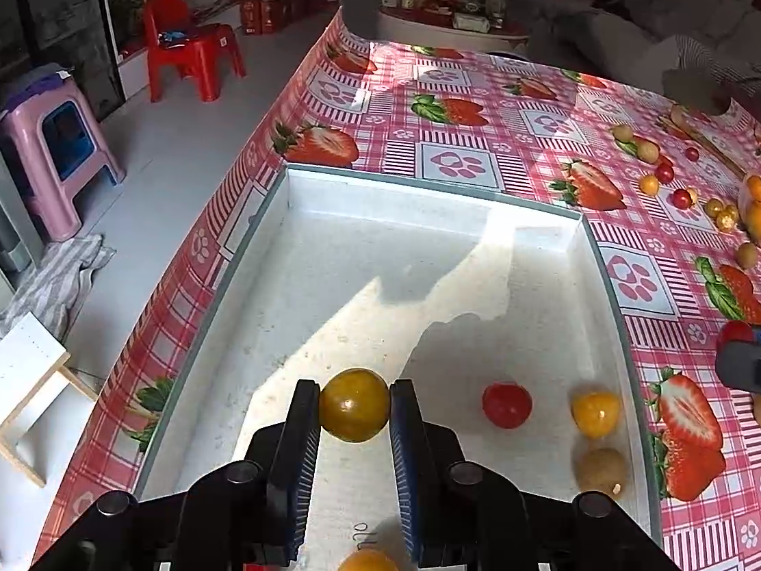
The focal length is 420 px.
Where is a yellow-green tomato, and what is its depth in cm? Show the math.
Location: (355, 405)
Edge pixels: (354, 368), (354, 442)
Size in pixels = 442 - 368 = 74 px
Actual size: about 2.1 cm
Distance = focal length * actual size / size in pixels = 420 * 2.1 / 74 = 11.9 cm
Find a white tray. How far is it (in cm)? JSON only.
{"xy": [420, 200], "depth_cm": 27.4}
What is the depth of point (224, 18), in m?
2.349
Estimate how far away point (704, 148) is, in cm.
45.8
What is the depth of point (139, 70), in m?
1.699
